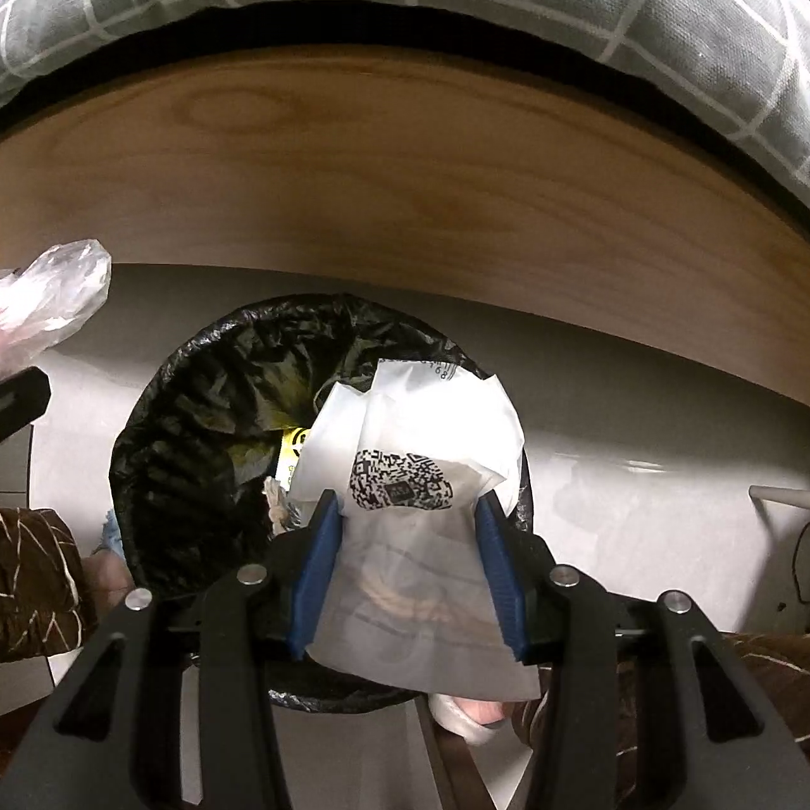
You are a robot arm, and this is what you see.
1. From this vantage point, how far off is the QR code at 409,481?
Close to 10.3 cm.
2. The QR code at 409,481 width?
Approximately 1.4 cm.
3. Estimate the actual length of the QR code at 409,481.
Probably 2.6 cm.
